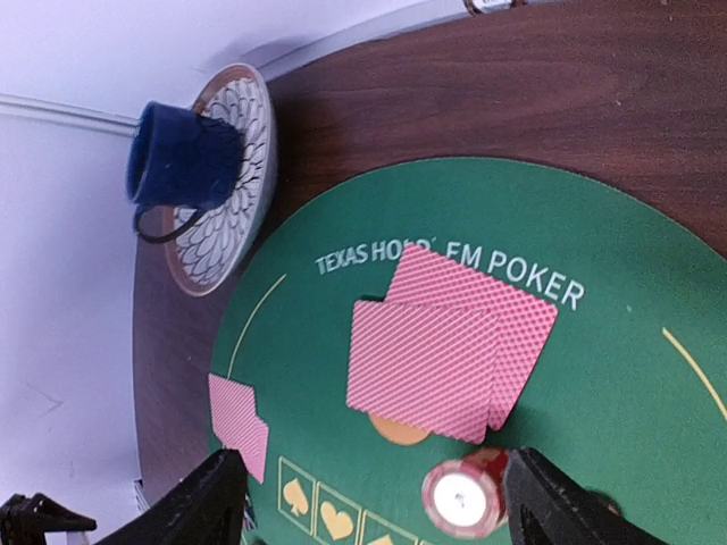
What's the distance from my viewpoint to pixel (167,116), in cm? Approximately 25.7 cm.
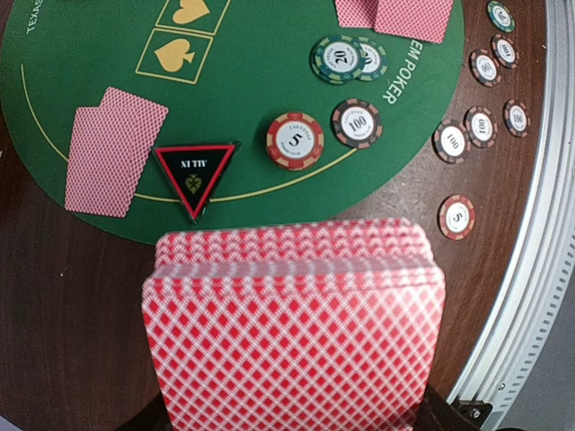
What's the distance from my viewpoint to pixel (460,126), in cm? Approximately 23.2 cm.
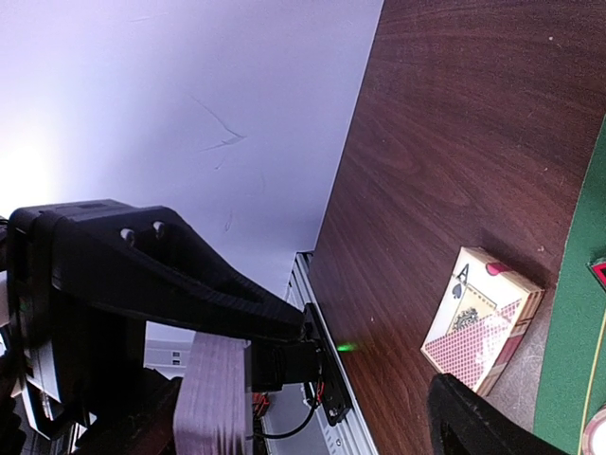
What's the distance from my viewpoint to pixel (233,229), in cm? Approximately 55.6 cm.
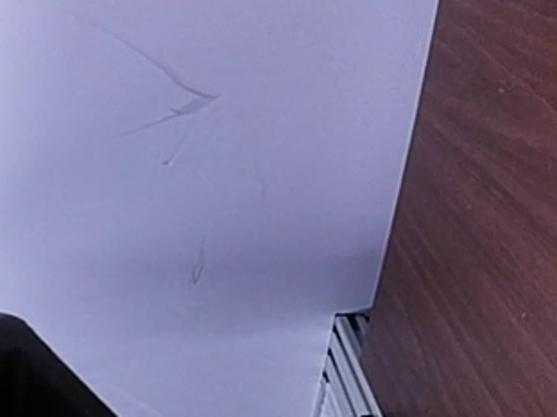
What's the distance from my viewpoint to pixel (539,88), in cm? Approximately 28.3 cm.
